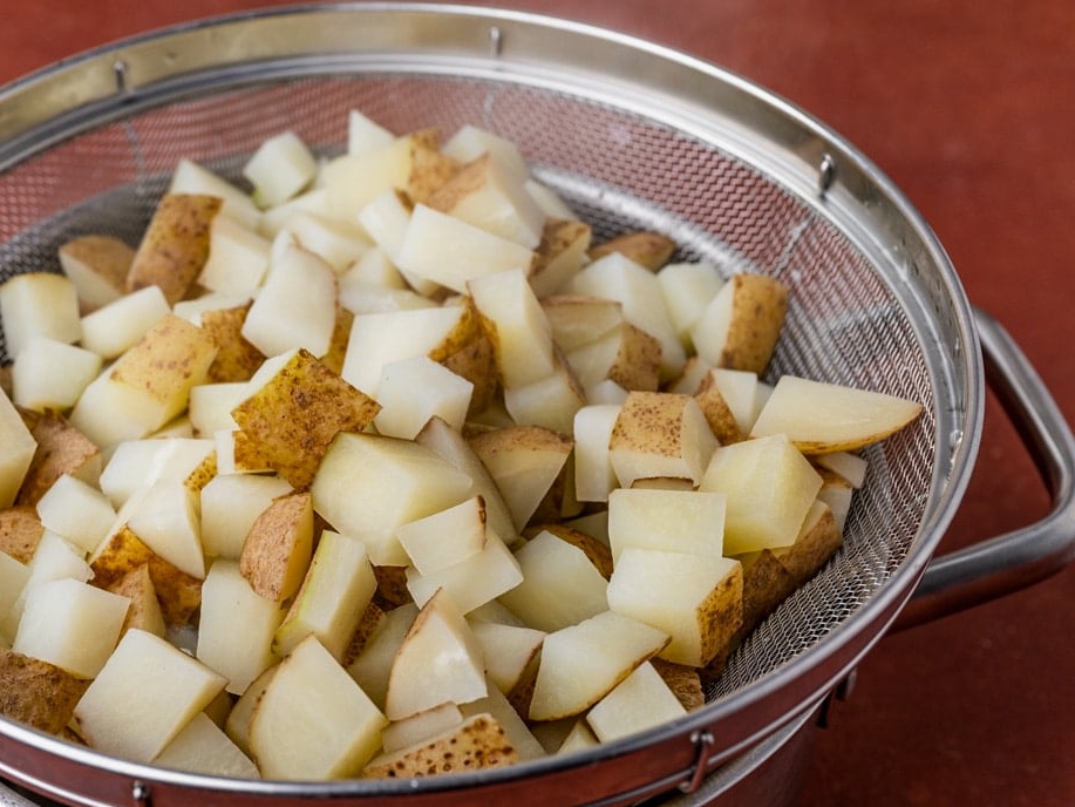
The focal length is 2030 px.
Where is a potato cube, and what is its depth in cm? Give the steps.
Position in the image: (383, 490)
Edges: (311, 492), (470, 486)
Size in the image = sqrt((470 - 311)^2 + (492 - 486)^2) = 159 px
True size: about 3.0 cm
Depth = focal length * true size / size in the image = 2030 * 3.0 / 159 = 38.3 cm
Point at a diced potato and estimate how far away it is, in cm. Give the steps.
Position in the image: (831, 415)
Edges: (757, 414), (916, 416)
Size in the image = sqrt((916 - 757)^2 + (416 - 414)^2) = 159 px
True size: about 3.2 cm
Depth = focal length * true size / size in the image = 2030 * 3.2 / 159 = 40.9 cm
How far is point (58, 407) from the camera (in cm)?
43.7
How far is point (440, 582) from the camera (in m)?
0.375
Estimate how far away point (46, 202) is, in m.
0.489
